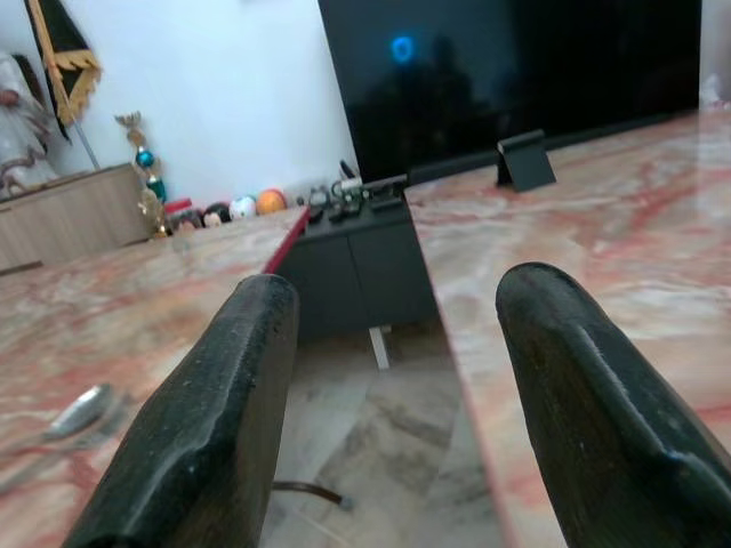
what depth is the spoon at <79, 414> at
roughly 0.395 metres

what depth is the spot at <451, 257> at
roughly 0.532 metres

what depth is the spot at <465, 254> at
roughly 0.531 metres

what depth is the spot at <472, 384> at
roughly 0.300 metres

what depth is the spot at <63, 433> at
roughly 0.386 metres

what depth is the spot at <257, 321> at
roughly 0.078 metres

